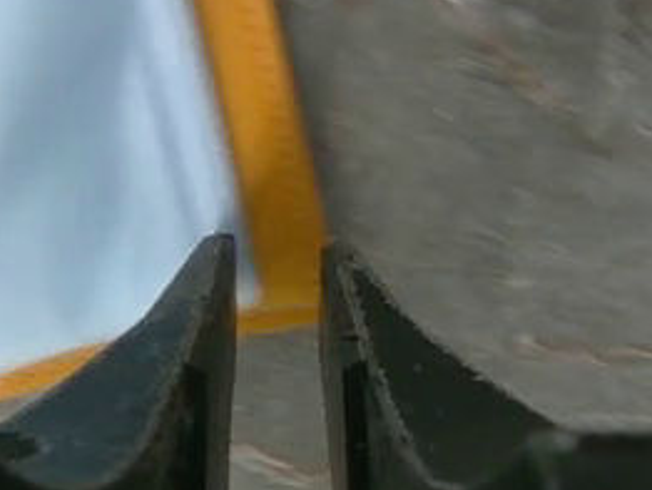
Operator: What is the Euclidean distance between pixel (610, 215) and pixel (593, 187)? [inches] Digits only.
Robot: 0.2
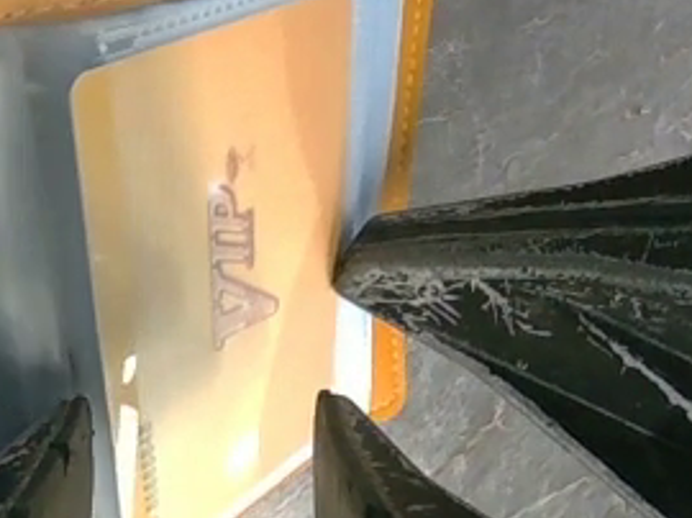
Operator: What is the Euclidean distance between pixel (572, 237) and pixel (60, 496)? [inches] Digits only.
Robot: 3.5
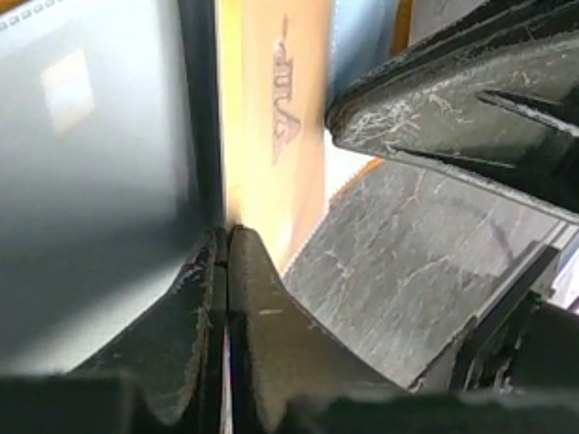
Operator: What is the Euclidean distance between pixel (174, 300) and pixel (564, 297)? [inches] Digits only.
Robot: 27.6
